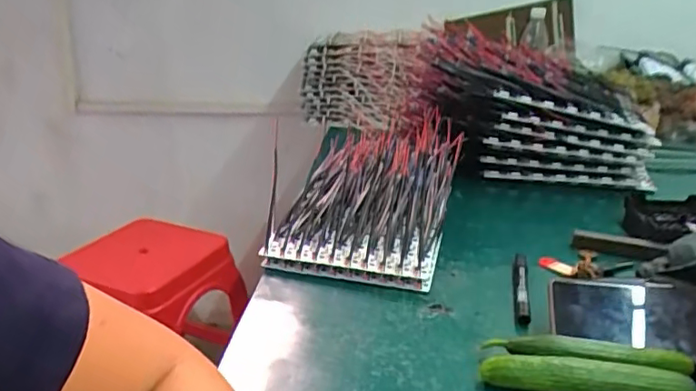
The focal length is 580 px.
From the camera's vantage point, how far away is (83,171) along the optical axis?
1630mm

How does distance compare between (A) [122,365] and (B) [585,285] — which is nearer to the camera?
(A) [122,365]

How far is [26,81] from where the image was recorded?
1.49m

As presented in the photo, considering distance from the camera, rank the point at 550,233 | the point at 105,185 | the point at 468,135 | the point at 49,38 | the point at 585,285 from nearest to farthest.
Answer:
1. the point at 585,285
2. the point at 550,233
3. the point at 468,135
4. the point at 49,38
5. the point at 105,185

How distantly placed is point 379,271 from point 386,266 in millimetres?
10

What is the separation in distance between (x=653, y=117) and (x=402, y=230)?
2.497ft

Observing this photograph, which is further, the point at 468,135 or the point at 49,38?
the point at 49,38

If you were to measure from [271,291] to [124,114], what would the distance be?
1.14 m

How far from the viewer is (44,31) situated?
1409 mm

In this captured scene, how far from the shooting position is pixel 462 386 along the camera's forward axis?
50.8cm

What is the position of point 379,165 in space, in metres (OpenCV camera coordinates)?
(0.045, -0.043, 0.825)

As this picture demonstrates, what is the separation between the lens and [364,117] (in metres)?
1.20

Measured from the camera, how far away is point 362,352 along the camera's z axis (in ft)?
1.77

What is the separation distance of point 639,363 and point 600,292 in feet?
0.29

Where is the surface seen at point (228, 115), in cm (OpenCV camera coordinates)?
(-30.6, -20.6, 148.5)

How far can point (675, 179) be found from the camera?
103.4cm

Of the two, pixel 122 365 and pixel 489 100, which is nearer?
pixel 122 365

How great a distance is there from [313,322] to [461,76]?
0.51m

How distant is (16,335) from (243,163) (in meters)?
1.28

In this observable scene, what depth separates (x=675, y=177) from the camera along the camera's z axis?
1.04 meters

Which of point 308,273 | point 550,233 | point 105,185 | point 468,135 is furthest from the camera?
point 105,185

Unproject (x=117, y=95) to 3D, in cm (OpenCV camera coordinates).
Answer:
(-61.9, -26.7, 155.9)

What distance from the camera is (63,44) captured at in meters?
1.42
